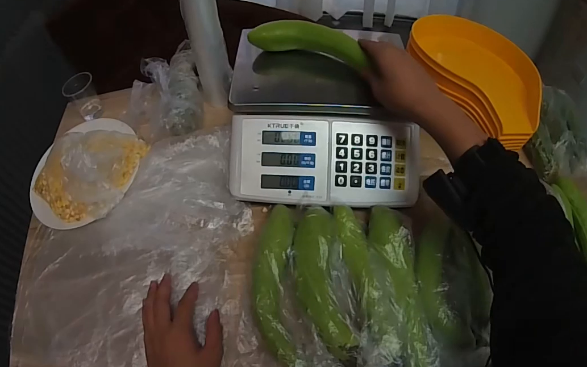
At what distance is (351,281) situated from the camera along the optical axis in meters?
0.44

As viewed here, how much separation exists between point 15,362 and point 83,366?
14.7 centimetres

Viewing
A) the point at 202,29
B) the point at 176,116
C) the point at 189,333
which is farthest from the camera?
the point at 176,116

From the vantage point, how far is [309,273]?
1.429 ft

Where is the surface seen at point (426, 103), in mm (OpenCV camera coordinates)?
(156, -96, 384)

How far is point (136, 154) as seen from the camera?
0.56 m

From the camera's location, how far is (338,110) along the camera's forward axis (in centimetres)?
51.0

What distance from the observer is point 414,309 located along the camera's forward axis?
404 millimetres

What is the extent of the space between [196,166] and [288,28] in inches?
10.47

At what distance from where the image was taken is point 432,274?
0.43 metres

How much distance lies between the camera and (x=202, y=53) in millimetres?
540

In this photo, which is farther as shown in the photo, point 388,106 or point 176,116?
point 176,116

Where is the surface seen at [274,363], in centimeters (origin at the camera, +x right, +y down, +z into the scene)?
(-2.0, 23.0, 40.4)

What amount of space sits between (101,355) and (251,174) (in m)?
0.35

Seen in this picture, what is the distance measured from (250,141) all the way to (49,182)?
1.188ft

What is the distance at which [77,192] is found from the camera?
1.524 feet

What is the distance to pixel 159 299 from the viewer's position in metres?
0.43

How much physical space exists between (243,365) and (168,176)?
1.061 ft

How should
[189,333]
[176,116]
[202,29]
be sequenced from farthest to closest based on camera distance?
[176,116] > [202,29] > [189,333]

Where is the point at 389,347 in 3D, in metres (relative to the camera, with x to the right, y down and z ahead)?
(0.118, 0.189, 0.369)

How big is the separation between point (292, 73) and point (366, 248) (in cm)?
28.4

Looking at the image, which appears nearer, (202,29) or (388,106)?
(388,106)
